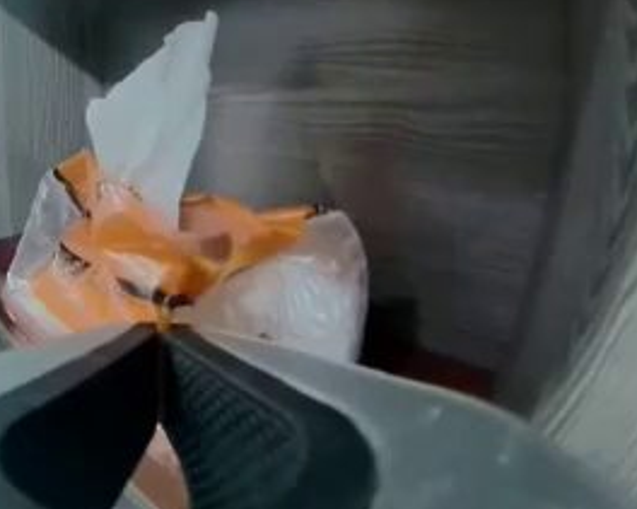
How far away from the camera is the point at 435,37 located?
0.144 meters

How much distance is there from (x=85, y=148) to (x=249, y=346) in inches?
9.38

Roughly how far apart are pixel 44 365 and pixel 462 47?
0.181 meters

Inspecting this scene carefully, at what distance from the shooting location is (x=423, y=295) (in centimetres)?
18.7

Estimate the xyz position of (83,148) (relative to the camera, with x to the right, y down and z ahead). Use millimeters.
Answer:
(-184, -78, 240)

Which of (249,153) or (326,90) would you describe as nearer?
(326,90)

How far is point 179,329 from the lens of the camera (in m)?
0.109

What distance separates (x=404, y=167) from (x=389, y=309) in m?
0.070

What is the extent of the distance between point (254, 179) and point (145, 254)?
10.4cm

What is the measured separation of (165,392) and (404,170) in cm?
13.1

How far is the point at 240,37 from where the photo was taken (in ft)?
0.577

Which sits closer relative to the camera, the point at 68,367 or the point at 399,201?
the point at 68,367

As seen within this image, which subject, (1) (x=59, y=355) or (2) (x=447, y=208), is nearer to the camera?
(1) (x=59, y=355)

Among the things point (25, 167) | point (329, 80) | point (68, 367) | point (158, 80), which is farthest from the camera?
point (25, 167)

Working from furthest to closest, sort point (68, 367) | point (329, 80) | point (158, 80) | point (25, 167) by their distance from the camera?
point (25, 167), point (329, 80), point (158, 80), point (68, 367)

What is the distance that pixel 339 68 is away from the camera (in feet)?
0.538

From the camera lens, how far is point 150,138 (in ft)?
0.373

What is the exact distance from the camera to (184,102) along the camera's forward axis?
11.0 centimetres

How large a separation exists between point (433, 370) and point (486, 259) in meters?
0.054

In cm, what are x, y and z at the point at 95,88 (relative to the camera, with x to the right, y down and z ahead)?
(-17.1, -12.8, 22.9)

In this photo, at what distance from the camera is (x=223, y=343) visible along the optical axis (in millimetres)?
106

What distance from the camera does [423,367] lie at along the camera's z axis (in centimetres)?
18.4

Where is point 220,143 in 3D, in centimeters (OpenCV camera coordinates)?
(-5.6, -6.5, 20.6)
